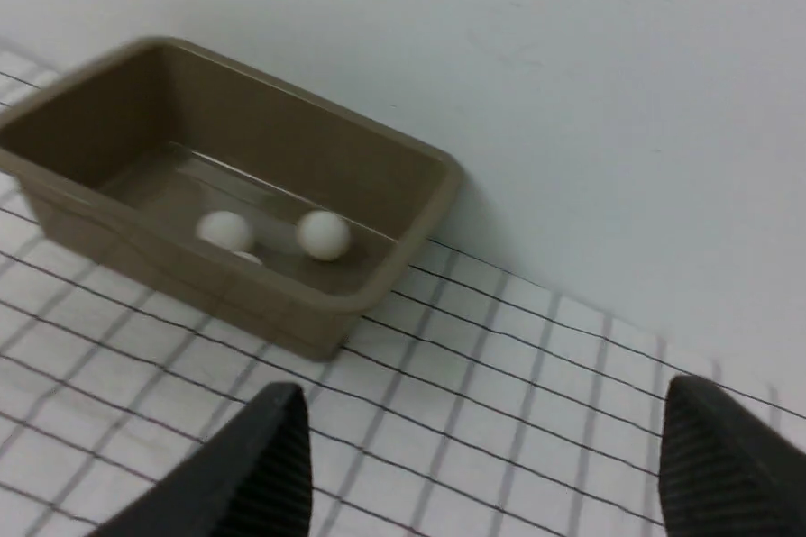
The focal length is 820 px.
the box camera distance (centimetres) ... 74.0
length (the box) (centimetres) ... 30.5
